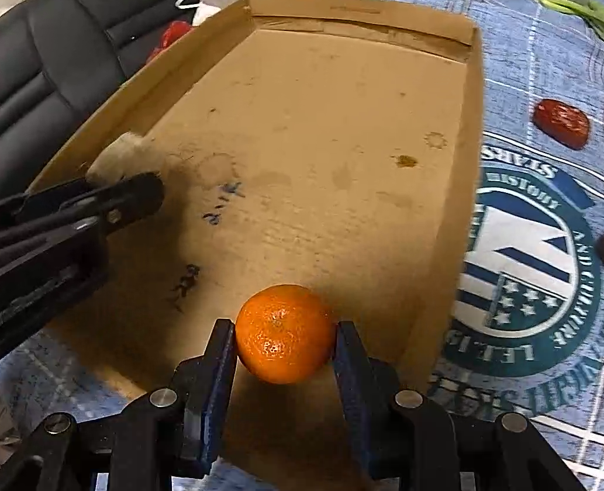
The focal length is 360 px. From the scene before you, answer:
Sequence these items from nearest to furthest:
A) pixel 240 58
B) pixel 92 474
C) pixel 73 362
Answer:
pixel 92 474 < pixel 73 362 < pixel 240 58

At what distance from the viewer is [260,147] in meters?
0.202

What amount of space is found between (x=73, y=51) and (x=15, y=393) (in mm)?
965

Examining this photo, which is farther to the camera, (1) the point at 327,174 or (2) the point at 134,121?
(2) the point at 134,121

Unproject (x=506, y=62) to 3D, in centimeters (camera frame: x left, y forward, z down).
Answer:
(-17.4, 23.6, -15.0)

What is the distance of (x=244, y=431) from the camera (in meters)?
0.122

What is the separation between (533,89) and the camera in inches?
8.62

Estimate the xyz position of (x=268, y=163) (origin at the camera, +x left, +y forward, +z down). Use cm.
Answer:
(1.8, 19.4, -4.5)

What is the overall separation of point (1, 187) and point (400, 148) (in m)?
1.062

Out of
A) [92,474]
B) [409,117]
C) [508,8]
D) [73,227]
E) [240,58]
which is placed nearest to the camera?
[92,474]

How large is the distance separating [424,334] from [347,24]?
260 mm

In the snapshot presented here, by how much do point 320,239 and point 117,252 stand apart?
10.7cm

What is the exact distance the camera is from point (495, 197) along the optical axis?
0.173 m

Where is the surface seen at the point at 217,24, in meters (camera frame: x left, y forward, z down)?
(0.067, 0.248, -0.180)

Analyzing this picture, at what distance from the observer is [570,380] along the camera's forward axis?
11.7 centimetres

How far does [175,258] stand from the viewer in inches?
6.60

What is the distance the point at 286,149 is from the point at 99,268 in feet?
0.438

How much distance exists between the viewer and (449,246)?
14.1 centimetres

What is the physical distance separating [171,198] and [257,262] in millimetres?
67

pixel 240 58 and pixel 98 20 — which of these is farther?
pixel 98 20

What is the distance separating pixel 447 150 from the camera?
0.191 meters

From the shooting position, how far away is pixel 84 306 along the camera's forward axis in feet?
0.518

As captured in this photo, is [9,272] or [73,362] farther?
[73,362]
